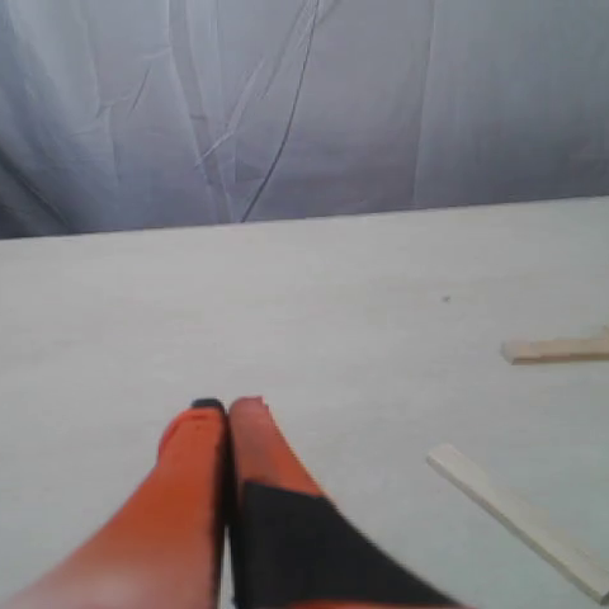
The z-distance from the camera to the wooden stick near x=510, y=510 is 35 cm.
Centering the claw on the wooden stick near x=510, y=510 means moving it 16 cm to the right and 17 cm down.
